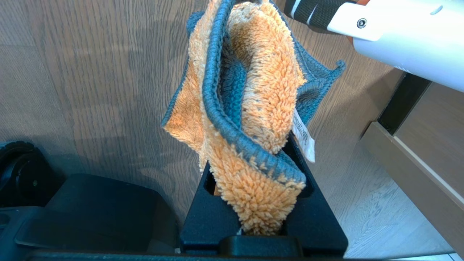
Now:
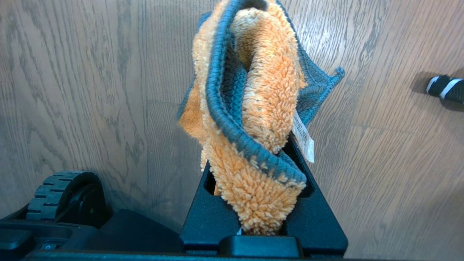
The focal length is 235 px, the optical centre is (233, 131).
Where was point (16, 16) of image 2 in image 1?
out of view
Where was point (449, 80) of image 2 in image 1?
out of view
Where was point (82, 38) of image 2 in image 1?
out of view
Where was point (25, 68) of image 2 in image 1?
out of view
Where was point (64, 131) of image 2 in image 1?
out of view
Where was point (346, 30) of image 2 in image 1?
out of view
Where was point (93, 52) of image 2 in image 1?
out of view
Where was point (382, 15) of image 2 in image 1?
out of view
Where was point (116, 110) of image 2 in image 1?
out of view
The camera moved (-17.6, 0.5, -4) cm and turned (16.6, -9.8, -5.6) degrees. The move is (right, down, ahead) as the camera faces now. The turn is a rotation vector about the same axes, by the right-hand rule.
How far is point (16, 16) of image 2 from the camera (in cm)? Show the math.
Same point in image 1: out of view, so can't triangulate
Estimated depth ≈ 39.4 cm
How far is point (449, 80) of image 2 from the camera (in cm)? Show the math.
Same point in image 1: out of view, so can't triangulate
Estimated depth ≈ 33.8 cm
